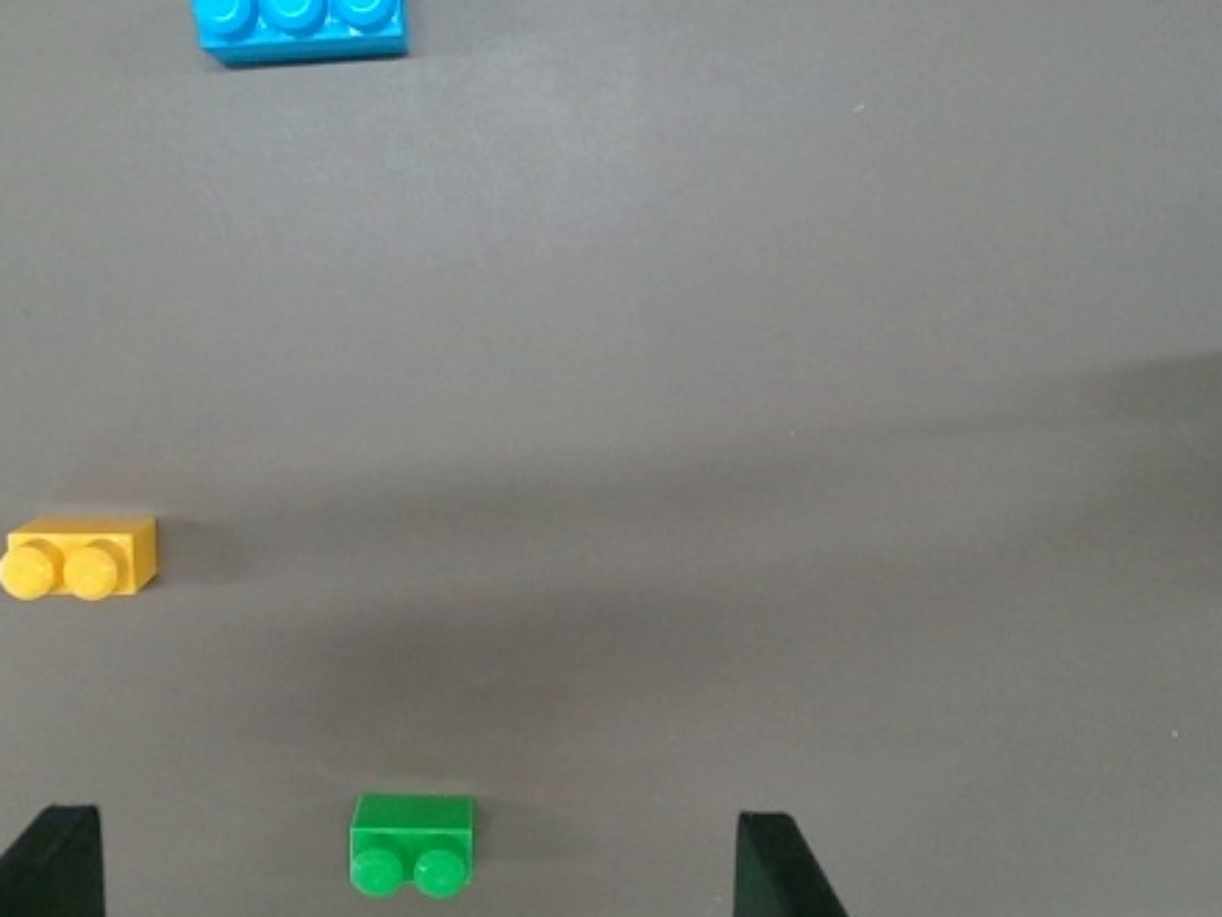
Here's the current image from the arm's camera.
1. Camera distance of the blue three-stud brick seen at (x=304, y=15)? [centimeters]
It's 48.3 cm away.
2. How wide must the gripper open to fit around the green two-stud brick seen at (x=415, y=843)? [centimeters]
About 6.3 cm.
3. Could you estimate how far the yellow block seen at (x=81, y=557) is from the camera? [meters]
That's 0.519 m.
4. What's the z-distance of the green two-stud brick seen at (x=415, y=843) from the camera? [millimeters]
I'd estimate 553 mm.
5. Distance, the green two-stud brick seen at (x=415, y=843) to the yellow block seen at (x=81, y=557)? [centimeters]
Approximately 22.2 cm.
